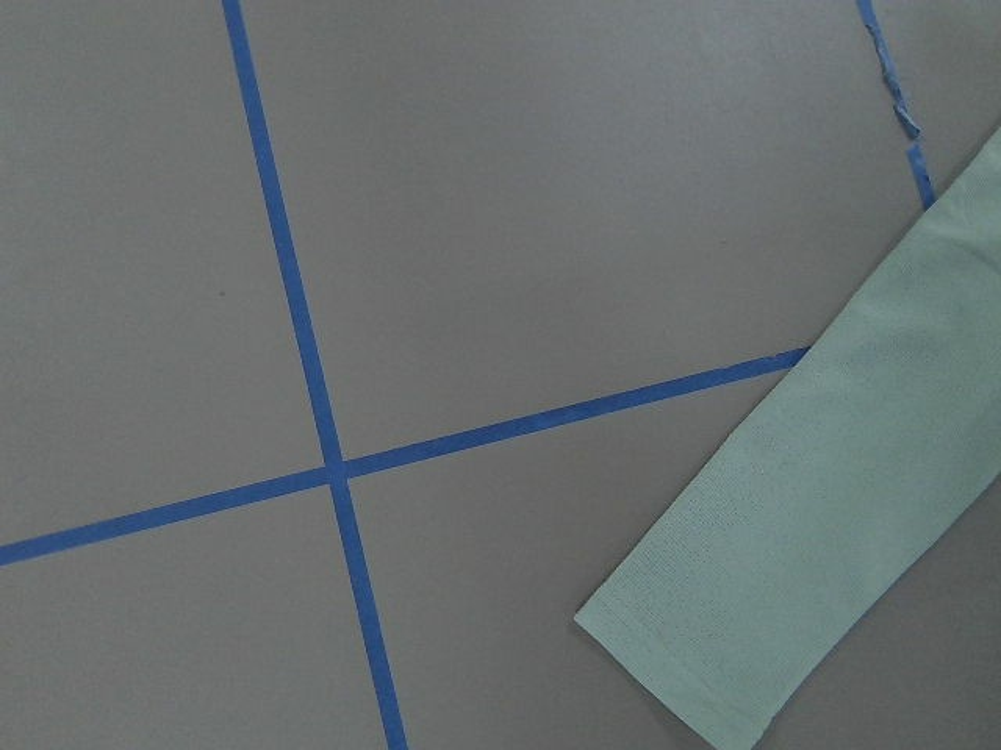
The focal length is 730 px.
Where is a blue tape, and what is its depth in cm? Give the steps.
Position in the image: (429, 449)
Endpoints: (348, 469), (803, 356)
Size in pixels = sqrt((803 - 348)^2 + (469 - 356)^2) = 469 px
Actual size: about 27.9 cm
Distance = focal length * actual size / size in pixels = 730 * 27.9 / 469 = 43.4 cm
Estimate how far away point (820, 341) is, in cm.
44.4
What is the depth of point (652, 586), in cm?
41.2
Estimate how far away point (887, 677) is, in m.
0.42
